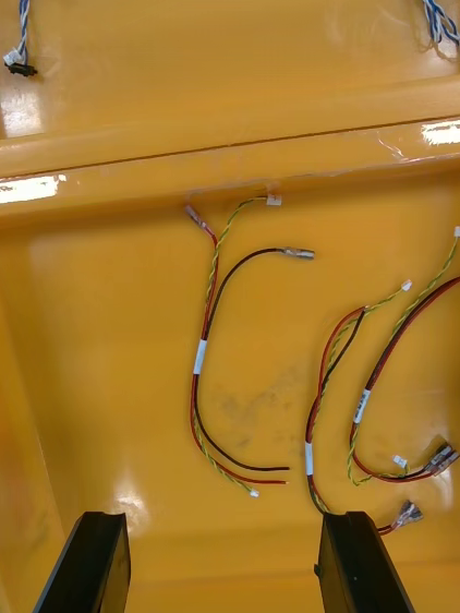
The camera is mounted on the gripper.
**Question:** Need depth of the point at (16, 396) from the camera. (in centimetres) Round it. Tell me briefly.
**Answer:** Approximately 27 cm.

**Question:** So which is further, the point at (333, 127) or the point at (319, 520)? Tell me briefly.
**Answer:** The point at (319, 520).

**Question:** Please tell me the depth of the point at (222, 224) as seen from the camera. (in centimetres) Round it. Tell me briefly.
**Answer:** That's 25 cm.

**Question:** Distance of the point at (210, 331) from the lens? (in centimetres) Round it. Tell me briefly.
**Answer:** Estimated at 27 cm.

